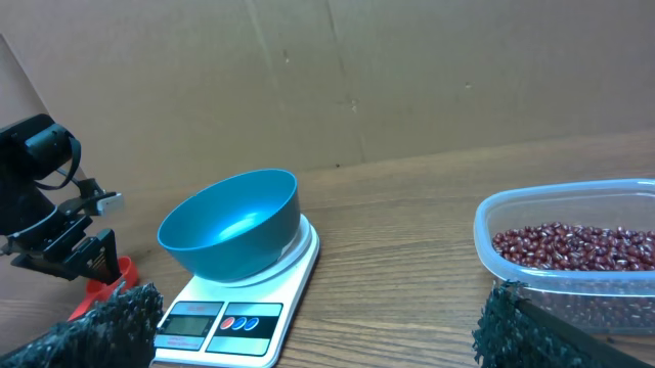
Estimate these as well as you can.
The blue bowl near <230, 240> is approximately 0.137 m in width.
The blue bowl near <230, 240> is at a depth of 0.314 m.
